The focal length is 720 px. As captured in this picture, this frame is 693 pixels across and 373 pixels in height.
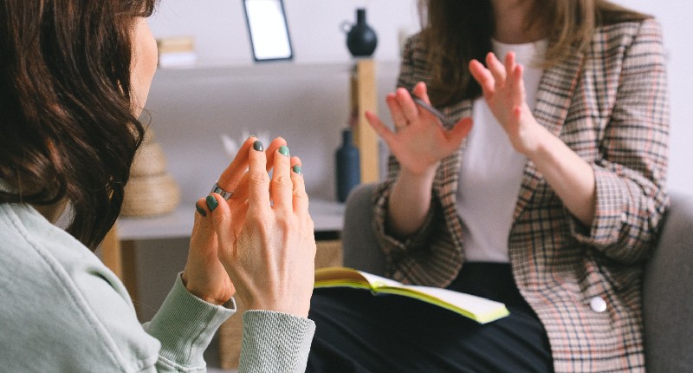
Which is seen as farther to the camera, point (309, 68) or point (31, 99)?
point (309, 68)

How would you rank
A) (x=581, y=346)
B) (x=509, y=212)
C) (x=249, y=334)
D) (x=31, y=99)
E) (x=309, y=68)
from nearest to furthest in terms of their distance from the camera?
(x=31, y=99), (x=249, y=334), (x=581, y=346), (x=509, y=212), (x=309, y=68)

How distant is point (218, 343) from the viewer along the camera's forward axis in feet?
7.44

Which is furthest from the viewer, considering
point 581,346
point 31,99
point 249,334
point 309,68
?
point 309,68

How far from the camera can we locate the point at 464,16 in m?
1.54

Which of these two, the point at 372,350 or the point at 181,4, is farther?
the point at 181,4

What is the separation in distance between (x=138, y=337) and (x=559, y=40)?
1.04 metres

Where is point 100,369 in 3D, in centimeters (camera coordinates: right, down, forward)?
(-19, 14, 54)

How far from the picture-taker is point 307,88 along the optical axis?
2463 millimetres

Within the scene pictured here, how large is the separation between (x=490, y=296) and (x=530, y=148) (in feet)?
0.92

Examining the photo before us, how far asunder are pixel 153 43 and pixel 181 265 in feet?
6.37

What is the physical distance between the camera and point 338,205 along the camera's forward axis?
7.64 feet

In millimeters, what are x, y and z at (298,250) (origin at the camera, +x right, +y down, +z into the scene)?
(-48, 64, 721)

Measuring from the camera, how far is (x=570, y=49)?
1.35m

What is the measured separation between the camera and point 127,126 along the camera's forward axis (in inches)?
26.1

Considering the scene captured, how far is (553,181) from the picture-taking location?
3.95 ft

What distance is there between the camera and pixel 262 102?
2.47 metres

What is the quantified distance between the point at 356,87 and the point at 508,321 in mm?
1285

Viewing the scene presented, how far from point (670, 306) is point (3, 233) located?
97 centimetres

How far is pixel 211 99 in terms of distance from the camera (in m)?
2.47

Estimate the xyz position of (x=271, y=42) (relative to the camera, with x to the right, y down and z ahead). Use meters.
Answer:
(-0.23, -0.45, 2.24)

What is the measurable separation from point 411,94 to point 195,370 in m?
0.82

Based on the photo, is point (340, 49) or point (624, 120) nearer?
point (624, 120)
